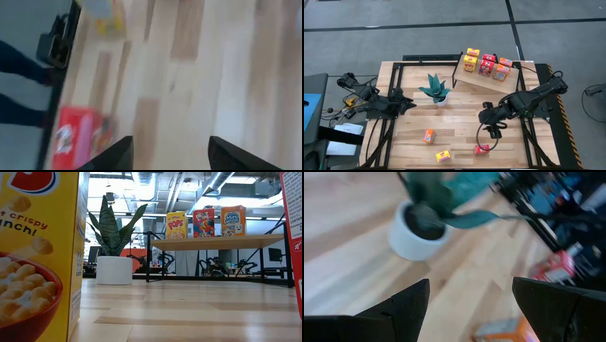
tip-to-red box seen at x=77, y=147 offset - 9 centimeters left, 6 centimeters down and 9 centimeters forward
